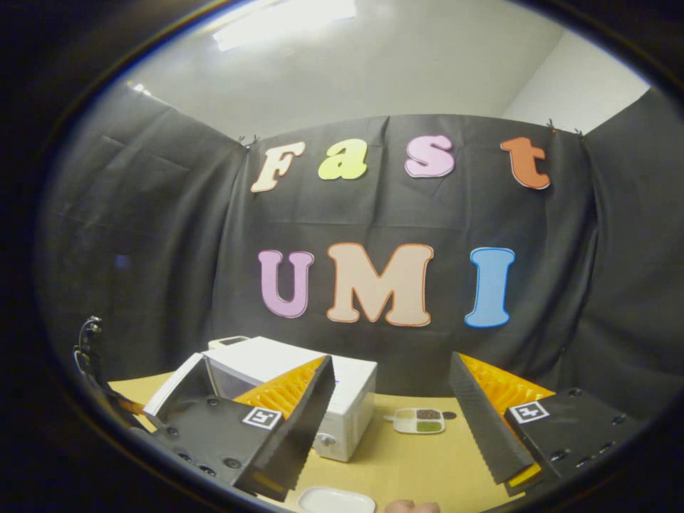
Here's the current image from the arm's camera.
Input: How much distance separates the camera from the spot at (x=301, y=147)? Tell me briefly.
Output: Its depth is about 94.8 cm.
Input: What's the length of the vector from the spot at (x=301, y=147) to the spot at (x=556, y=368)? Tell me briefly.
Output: I'd say 153.3 cm.
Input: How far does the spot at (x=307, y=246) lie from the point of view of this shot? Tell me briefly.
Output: Estimated at 85.3 cm.
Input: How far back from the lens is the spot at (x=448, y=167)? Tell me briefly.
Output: Maybe 70.3 cm.
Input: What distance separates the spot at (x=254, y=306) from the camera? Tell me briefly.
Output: It's roughly 91.8 cm from the lens.
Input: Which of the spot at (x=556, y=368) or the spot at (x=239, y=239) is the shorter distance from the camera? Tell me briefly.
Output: It's the spot at (x=556, y=368).
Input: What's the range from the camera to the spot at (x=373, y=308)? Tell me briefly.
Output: Looks like 73.9 cm.
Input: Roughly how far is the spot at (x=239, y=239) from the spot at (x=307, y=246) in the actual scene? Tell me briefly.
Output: Roughly 38.4 cm in a straight line.
